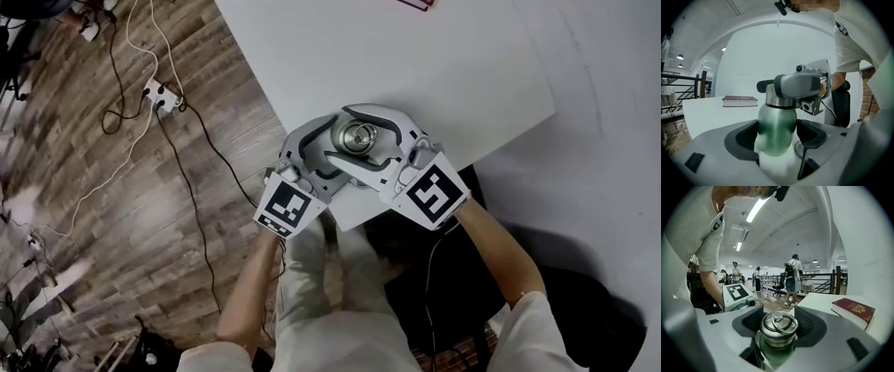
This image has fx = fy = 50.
A straight line from the green metal travel cup @ column 776, row 125 to the spot at column 789, row 53 would be 30.0 in long.
The distance from the camera to the spot at column 731, row 107 exceeds that to the spot at column 782, row 112 by 7.8 in.
From the camera's viewpoint, the farther of the green metal travel cup @ column 776, row 125 and the spot at column 750, row 82 is the spot at column 750, row 82.
The spot at column 766, row 138 is at a depth of 2.5 in.
A straight line from the spot at column 782, row 112 to the spot at column 766, row 138 would be 1.8 in long.
Of the spot at column 778, row 110 and the spot at column 789, row 53, nearest the camera position is the spot at column 778, row 110.
